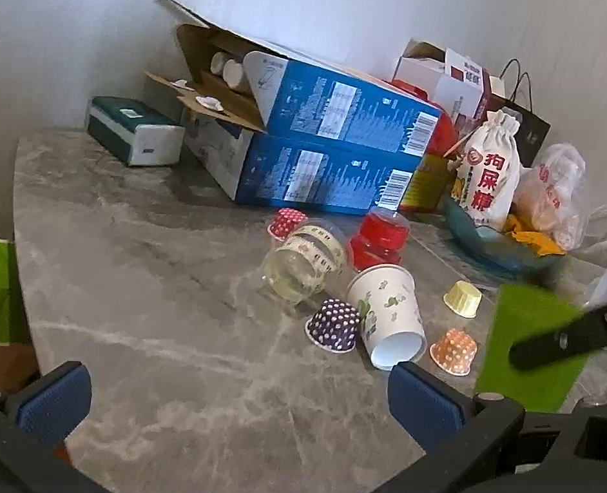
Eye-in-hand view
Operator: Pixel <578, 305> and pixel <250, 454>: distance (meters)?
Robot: roughly 0.623 m
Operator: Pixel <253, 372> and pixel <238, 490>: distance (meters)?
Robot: roughly 0.113 m
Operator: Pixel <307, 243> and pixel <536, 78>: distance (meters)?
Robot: roughly 1.017 m
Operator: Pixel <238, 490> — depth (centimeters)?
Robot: It's about 26.5 cm away.
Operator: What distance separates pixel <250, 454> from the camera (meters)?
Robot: 0.293 m, roughly.
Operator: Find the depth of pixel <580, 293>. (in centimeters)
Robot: 69.7 cm from the camera.
